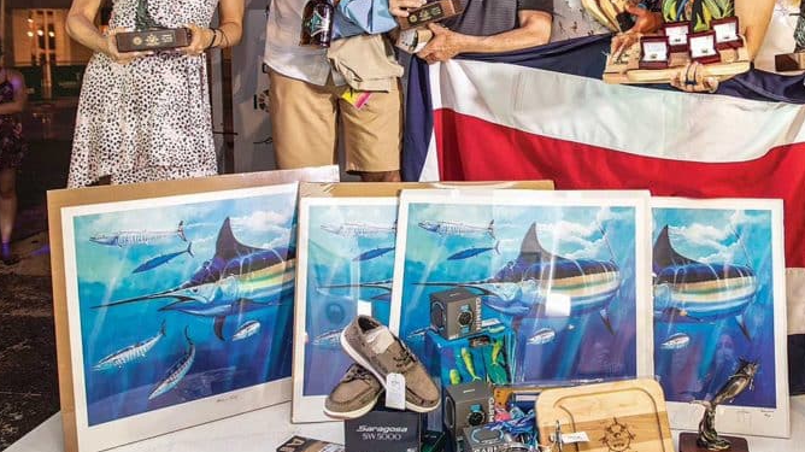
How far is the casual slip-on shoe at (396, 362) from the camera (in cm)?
167.2
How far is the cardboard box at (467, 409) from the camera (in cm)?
166.0
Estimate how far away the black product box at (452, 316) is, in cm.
175.0
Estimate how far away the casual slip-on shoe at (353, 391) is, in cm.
163.0
